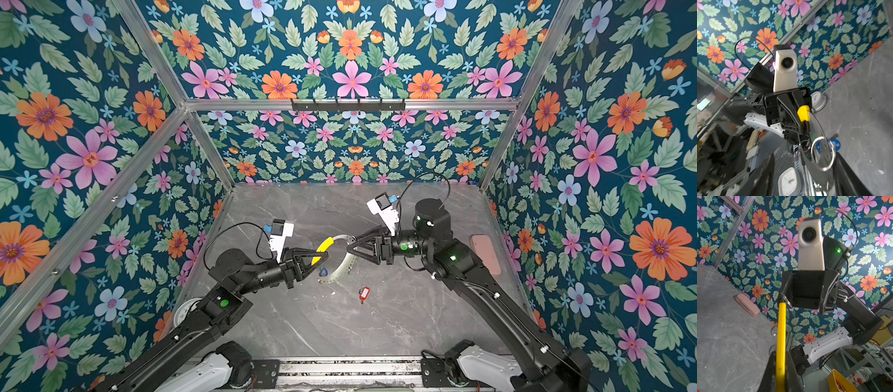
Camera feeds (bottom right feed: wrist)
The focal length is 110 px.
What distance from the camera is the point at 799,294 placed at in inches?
8.67

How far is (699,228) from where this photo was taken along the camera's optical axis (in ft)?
1.716

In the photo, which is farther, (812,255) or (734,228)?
(734,228)

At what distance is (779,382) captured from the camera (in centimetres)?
6.2

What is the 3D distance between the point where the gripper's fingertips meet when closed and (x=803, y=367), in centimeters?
42.5

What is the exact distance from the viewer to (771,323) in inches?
28.84

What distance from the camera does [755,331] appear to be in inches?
22.21

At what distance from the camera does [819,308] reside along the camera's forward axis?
168mm

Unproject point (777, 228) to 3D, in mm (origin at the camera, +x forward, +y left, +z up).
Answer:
(696, 115, 389)

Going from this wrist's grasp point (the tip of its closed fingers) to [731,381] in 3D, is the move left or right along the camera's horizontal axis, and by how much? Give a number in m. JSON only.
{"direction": "left", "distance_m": 0.191}

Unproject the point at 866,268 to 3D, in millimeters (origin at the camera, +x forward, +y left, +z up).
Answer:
(694, -406, 137)

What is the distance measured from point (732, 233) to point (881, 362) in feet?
3.927

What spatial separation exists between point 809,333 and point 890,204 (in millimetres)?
805

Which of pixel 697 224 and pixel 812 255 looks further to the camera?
pixel 697 224

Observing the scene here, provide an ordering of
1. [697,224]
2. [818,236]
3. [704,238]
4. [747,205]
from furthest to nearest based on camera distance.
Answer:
[747,205]
[704,238]
[697,224]
[818,236]

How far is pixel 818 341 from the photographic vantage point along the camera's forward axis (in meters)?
0.474

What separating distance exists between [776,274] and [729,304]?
0.348 meters

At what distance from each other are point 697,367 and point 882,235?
970mm

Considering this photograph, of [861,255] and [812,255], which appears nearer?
[812,255]

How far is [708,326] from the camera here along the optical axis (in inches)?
15.55

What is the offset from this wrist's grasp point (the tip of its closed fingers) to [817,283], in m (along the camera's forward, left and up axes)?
(0.112, -0.052, 0.070)

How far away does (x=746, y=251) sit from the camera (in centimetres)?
73.9

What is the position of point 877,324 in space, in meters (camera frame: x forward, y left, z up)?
(0.422, -0.283, -0.101)

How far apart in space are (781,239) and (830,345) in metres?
0.623

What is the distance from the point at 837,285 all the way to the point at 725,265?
852mm

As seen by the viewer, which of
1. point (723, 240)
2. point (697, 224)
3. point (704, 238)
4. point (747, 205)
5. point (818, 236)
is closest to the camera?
point (818, 236)

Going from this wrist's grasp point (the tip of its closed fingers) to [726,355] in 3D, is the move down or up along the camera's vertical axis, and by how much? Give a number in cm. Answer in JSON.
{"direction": "down", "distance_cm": 16.0}
